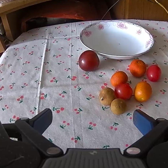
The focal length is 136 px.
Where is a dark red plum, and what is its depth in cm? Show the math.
Position in the image: (89, 60)
Endpoints: (78, 60), (99, 60)
Size in pixels = 99 − 78 = 21 px
True size ≈ 4.2 cm
Depth = focal length × true size ÷ size in pixels = 136 × 4.2 ÷ 21 = 27.2 cm
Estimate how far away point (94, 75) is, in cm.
27.0
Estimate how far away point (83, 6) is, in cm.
45.0
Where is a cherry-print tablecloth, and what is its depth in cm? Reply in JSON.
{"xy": [28, 80], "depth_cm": 25.9}
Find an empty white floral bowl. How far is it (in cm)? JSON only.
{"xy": [128, 57], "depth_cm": 26.7}
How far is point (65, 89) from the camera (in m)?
0.241
